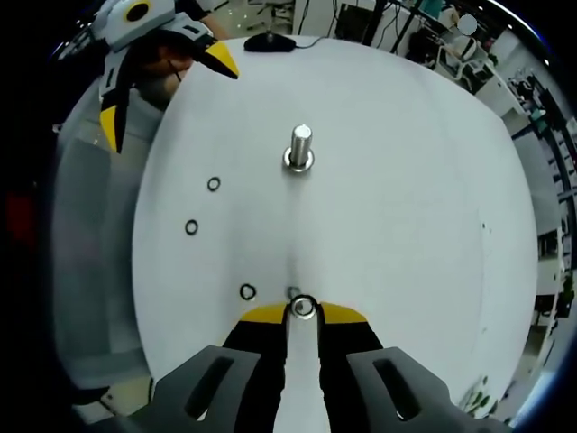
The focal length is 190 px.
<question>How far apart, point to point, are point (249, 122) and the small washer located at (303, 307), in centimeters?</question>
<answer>Looks like 23.7 cm.</answer>
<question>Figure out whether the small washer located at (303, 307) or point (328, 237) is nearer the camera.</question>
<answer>The closer one is the small washer located at (303, 307).</answer>
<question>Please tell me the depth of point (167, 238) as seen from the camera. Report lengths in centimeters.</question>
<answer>19.7 cm or so.</answer>
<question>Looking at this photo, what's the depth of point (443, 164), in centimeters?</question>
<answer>Maybe 24.8 cm.</answer>
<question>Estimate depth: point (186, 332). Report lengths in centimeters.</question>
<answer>Its depth is about 17.5 cm.</answer>
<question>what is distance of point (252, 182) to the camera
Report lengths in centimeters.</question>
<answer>The depth is 21.7 cm.</answer>
